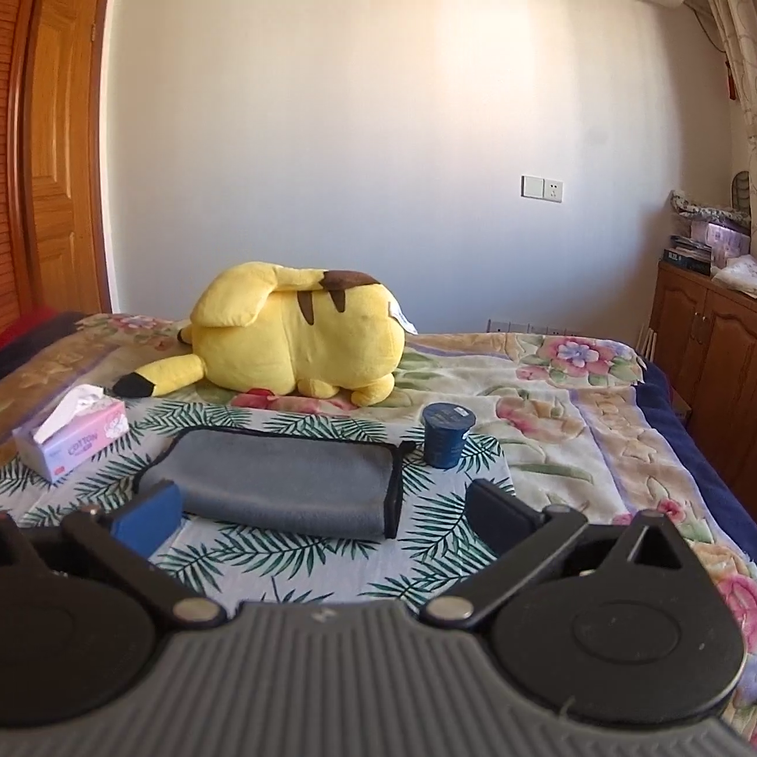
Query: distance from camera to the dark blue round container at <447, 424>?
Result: approximately 0.507 m
